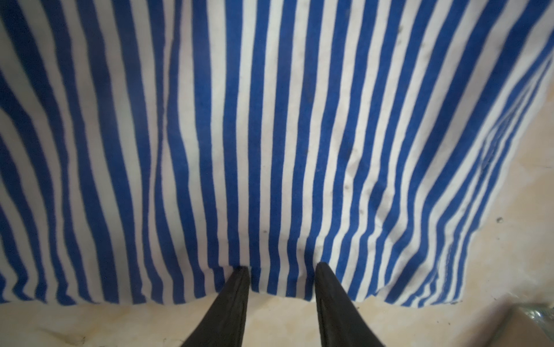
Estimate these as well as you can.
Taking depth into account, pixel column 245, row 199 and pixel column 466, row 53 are 10 centimetres apart.
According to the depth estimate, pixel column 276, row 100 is 7 centimetres from the camera.
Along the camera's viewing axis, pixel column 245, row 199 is 8 centimetres out.
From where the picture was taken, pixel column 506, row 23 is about 7 centimetres away.
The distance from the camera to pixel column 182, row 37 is 6 centimetres.
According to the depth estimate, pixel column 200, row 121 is 7 centimetres from the camera.
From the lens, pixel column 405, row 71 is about 7 centimetres away.
